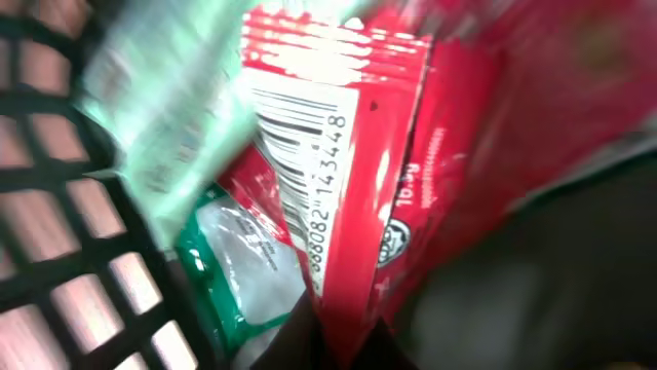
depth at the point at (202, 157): 109 millimetres
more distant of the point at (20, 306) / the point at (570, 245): the point at (570, 245)
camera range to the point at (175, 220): 121 millimetres
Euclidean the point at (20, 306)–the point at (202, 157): 71 millimetres
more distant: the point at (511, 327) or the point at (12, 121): the point at (511, 327)
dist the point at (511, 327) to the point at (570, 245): 43 millimetres
